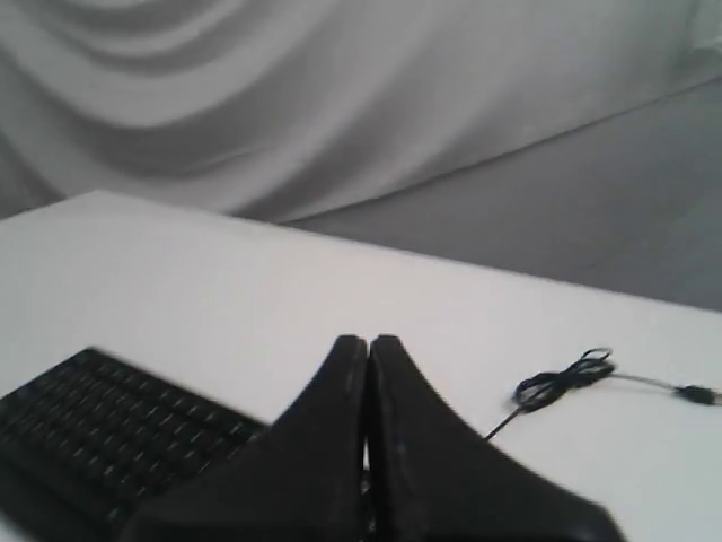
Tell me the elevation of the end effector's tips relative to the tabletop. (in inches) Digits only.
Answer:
9.5
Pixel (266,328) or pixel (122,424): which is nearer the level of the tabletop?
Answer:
pixel (266,328)
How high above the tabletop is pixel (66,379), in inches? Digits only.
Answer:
0.8
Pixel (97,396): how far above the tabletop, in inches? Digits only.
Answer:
0.9
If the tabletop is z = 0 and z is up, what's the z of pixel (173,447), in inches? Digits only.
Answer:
0.9
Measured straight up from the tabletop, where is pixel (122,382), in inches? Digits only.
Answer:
0.9
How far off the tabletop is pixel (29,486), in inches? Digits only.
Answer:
0.7
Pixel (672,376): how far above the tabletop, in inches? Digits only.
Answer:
0.0
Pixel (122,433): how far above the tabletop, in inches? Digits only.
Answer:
0.9
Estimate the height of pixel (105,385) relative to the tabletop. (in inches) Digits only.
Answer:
0.8
